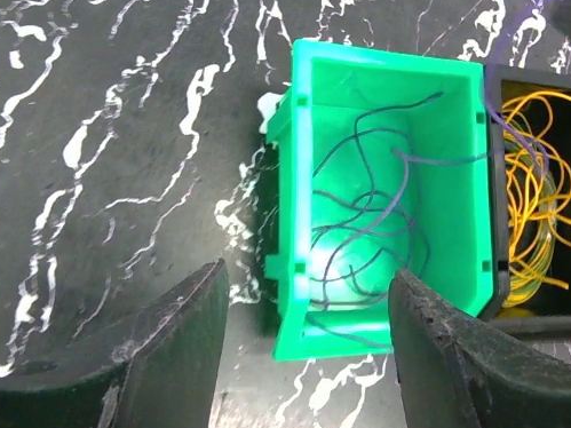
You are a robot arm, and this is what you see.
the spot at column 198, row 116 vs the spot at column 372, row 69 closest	The spot at column 372, row 69.
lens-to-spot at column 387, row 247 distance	35 cm.
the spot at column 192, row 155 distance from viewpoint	33 cm.
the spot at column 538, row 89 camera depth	31 cm.
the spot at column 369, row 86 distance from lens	31 cm.
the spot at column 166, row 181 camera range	33 cm.
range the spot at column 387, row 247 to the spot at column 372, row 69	13 cm.
